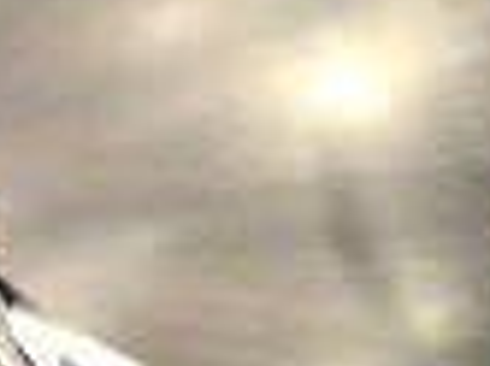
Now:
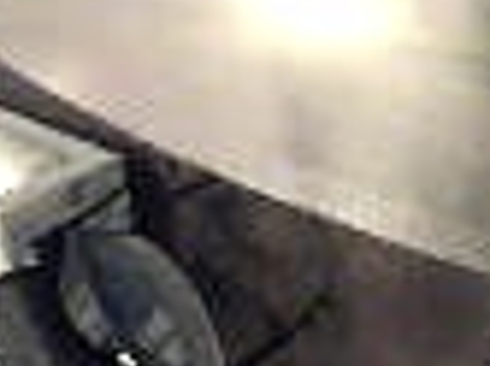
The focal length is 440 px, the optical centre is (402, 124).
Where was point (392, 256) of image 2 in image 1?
hidden
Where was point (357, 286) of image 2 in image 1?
hidden
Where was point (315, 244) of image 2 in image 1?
hidden
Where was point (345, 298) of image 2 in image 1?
out of view
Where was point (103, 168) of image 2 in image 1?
hidden
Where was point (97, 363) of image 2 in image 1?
out of view
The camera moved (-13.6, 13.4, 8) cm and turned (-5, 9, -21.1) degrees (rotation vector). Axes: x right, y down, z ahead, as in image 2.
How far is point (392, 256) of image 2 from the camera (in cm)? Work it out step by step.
Same point in image 1: hidden, so can't triangulate
Depth ≈ 114.8 cm
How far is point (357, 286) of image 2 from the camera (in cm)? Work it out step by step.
Same point in image 1: hidden, so can't triangulate
Depth ≈ 122.0 cm
